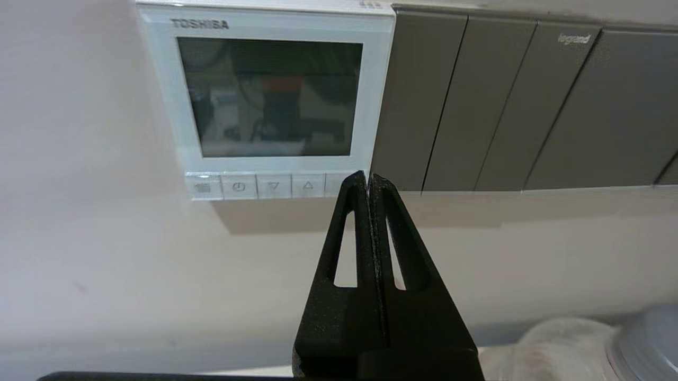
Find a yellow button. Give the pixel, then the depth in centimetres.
Not in frame.
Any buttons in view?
Yes.
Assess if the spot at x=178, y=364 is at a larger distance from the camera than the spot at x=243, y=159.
Yes.
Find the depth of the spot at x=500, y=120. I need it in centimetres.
Approximately 15.8 centimetres.
